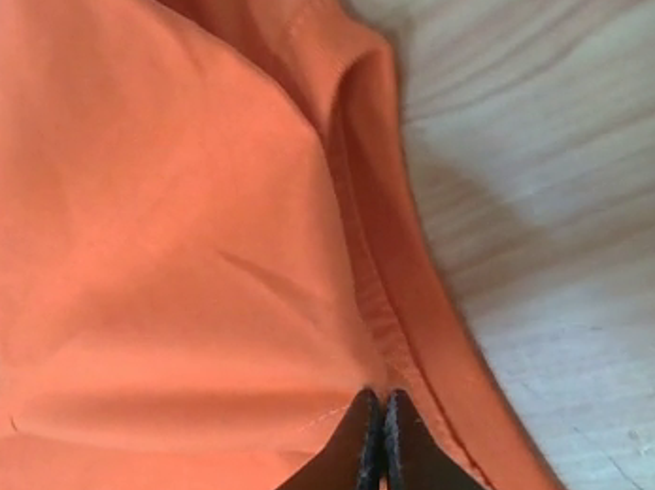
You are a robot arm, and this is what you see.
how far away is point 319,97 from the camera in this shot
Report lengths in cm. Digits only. 17.7
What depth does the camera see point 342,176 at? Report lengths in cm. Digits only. 18.1
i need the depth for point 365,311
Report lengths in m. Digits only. 0.186
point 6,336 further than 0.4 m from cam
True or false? False
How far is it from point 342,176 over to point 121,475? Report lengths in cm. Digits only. 16.4
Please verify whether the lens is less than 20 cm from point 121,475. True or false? False
